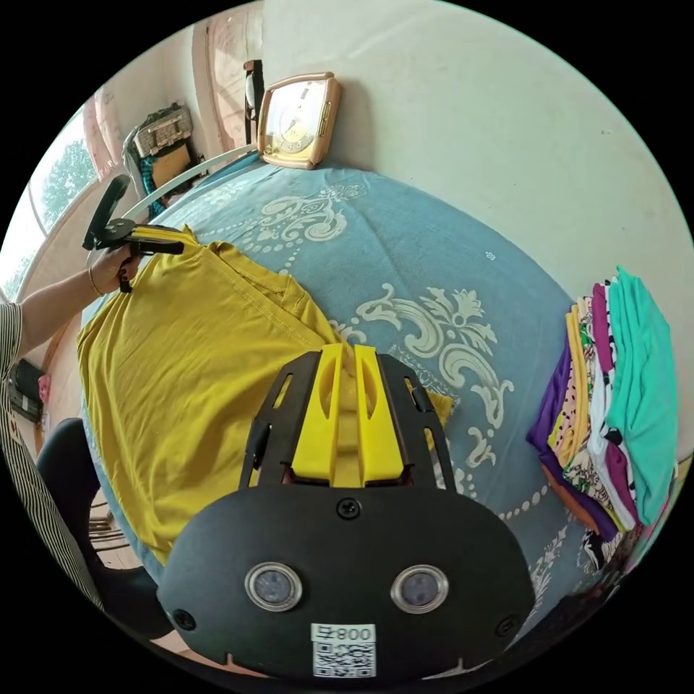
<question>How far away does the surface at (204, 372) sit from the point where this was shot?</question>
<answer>255 millimetres</answer>
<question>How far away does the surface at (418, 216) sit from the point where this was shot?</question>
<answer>448 millimetres</answer>
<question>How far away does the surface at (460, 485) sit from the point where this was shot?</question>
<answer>214 millimetres</answer>
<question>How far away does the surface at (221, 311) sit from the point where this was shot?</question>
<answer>308 millimetres</answer>
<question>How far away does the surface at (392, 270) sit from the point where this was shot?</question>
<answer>360 millimetres</answer>
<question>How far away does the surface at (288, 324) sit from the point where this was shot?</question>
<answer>292 millimetres</answer>
